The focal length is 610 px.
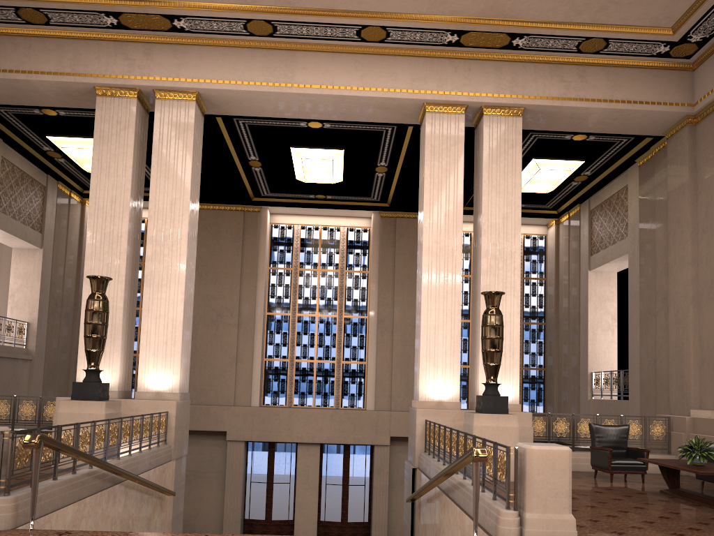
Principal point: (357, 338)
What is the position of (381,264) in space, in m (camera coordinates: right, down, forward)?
(0.69, -2.10, 17.50)

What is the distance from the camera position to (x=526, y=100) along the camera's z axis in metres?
10.8

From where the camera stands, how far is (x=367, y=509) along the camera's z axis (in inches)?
674

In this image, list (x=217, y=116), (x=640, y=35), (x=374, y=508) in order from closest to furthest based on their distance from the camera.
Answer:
1. (x=640, y=35)
2. (x=217, y=116)
3. (x=374, y=508)

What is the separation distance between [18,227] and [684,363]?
14278 millimetres

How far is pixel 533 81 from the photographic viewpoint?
10.9 meters

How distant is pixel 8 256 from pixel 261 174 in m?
8.30

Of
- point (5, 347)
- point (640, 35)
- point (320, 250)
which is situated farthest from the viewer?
point (320, 250)

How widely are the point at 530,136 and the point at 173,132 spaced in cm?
699

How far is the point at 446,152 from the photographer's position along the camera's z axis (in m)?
10.9

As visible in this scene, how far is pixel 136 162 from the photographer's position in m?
10.8

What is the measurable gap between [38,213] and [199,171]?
20.4 ft

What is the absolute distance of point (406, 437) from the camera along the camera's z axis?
1739 cm

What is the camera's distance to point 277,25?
1022 cm

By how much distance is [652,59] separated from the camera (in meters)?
10.9

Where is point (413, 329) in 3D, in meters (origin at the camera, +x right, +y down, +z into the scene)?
(1.60, -0.25, 17.35)

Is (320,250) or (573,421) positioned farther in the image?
(320,250)

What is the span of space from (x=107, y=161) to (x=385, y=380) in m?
9.37

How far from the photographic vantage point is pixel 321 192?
653 inches

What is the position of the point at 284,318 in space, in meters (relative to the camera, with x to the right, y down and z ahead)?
(-2.10, -0.58, 17.90)

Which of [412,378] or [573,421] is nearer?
[573,421]

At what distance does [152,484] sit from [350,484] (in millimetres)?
9461

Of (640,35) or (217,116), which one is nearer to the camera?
(640,35)
